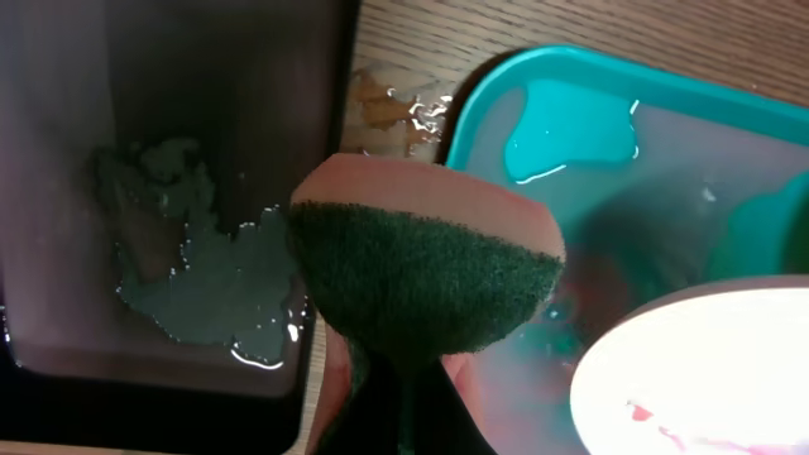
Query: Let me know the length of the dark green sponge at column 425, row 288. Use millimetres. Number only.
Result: 49
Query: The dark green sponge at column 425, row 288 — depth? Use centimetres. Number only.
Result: 8.2
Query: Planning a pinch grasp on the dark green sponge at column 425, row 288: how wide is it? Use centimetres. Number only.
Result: 3.0
